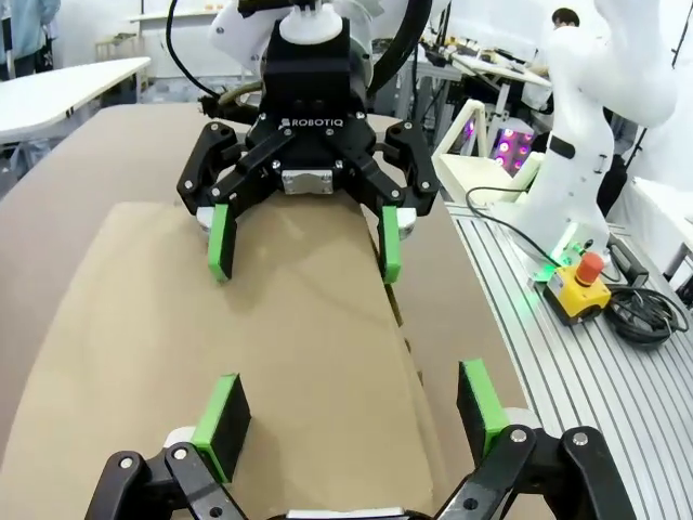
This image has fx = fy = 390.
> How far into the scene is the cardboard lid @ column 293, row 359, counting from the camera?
169 mm
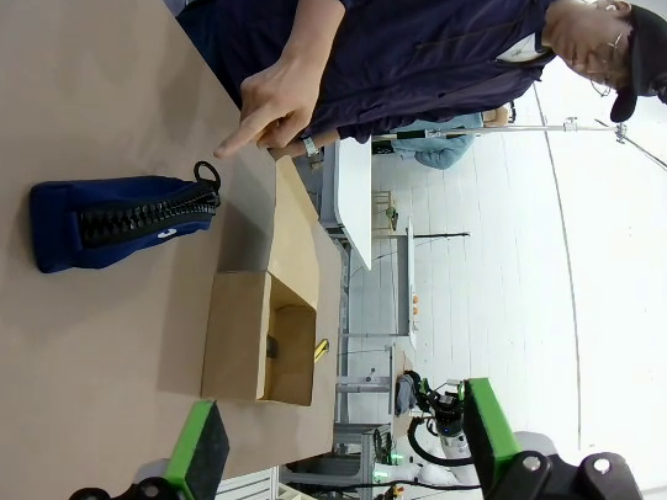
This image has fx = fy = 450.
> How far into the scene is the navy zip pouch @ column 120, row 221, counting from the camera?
325 mm
